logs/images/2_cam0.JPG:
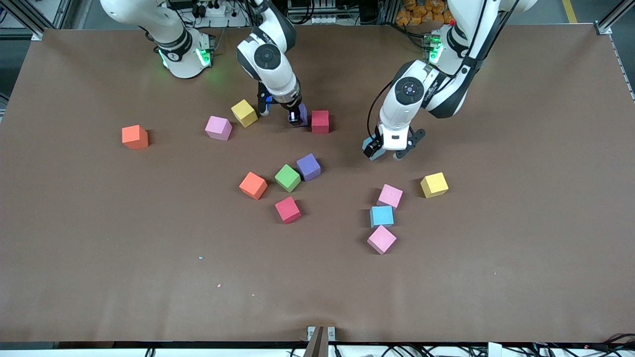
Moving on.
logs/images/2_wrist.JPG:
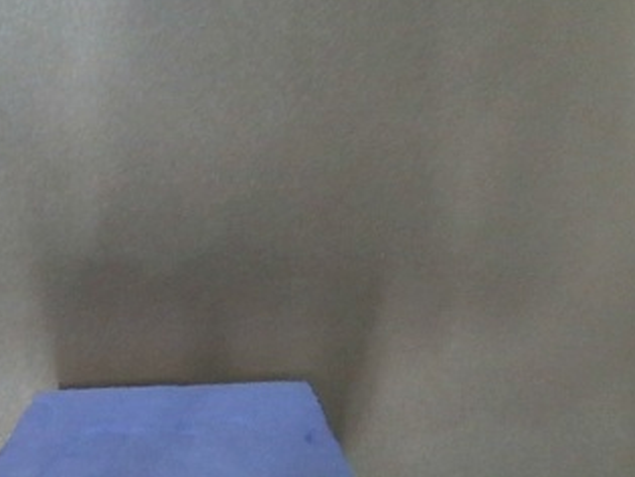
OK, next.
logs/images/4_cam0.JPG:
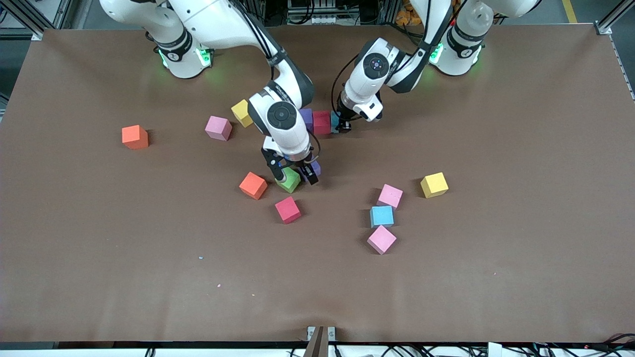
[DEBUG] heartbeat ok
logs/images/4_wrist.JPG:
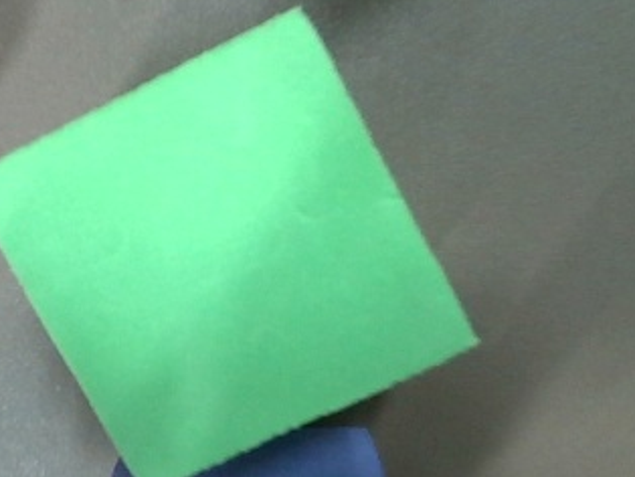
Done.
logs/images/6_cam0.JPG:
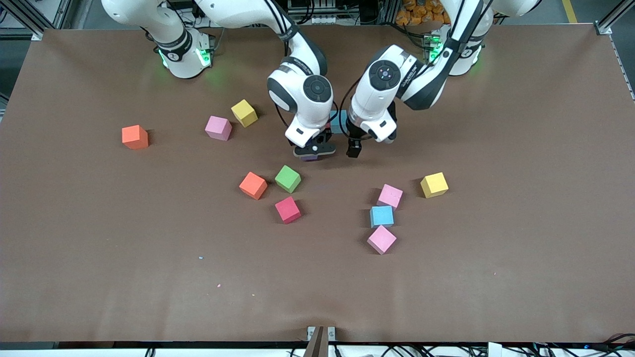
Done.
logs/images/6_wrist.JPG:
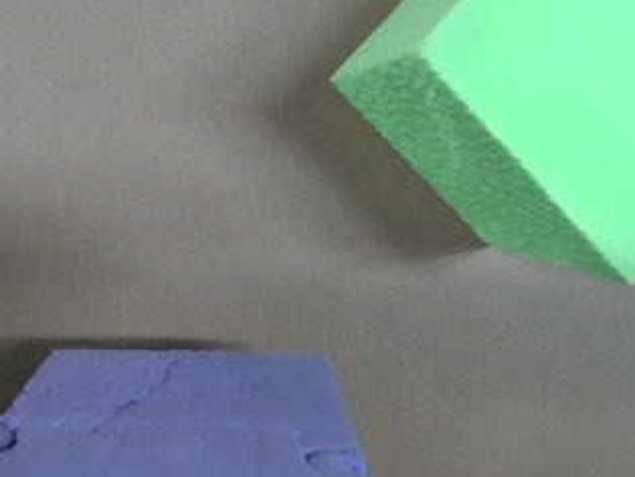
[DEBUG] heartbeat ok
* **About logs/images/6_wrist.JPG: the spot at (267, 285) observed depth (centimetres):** 20
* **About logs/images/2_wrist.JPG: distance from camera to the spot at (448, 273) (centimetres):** 19
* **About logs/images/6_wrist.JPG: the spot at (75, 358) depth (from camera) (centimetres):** 16
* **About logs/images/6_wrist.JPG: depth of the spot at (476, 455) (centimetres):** 21
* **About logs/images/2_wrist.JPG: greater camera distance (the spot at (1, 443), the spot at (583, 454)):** spot at (583, 454)
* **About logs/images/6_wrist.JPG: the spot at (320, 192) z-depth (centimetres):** 20
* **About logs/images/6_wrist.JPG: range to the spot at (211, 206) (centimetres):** 19
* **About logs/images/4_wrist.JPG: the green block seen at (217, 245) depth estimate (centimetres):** 12
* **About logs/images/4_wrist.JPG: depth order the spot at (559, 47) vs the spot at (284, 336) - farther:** spot at (559, 47)
